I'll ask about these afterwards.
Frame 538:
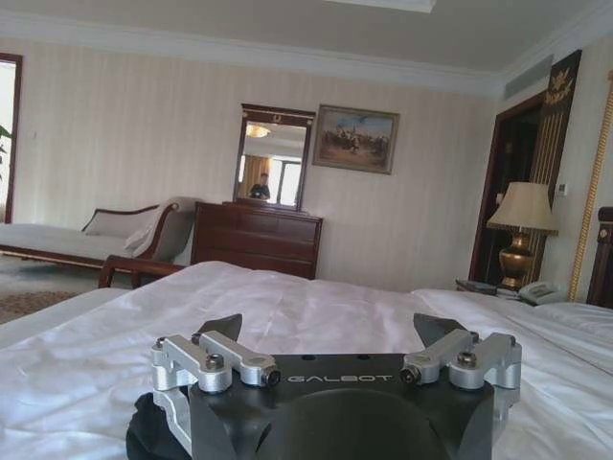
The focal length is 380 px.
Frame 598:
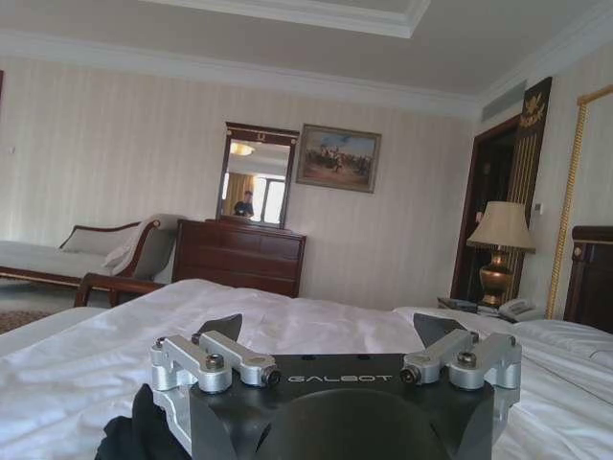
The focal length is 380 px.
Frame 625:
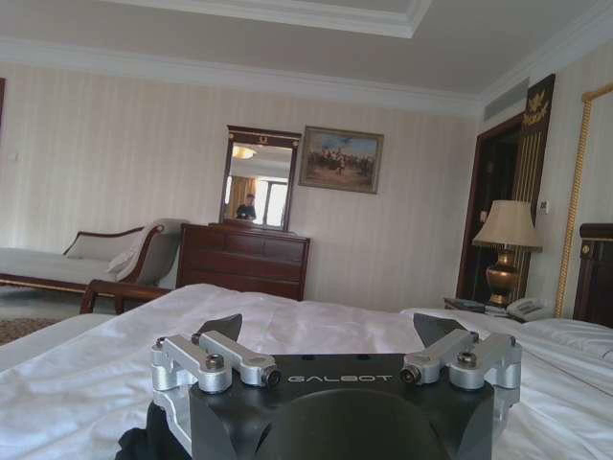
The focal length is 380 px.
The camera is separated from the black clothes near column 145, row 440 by 0.51 meters.
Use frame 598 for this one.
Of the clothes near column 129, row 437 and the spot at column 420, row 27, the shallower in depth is the clothes near column 129, row 437.
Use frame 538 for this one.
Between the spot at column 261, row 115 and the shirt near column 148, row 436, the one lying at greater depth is the spot at column 261, row 115.
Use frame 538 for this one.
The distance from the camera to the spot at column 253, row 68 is 3.76 meters.
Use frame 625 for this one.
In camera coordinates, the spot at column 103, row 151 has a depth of 3.81 meters.
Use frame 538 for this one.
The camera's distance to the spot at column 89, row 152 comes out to 3.86 meters.
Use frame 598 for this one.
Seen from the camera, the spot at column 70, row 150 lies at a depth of 3.80 meters.
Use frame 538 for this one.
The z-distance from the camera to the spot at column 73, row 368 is 0.69 meters.
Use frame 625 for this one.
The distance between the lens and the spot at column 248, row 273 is 3.37 meters.
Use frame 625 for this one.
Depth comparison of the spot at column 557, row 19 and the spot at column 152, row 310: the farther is the spot at column 557, row 19.
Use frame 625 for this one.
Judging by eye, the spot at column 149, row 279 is 3.31 meters from the camera.
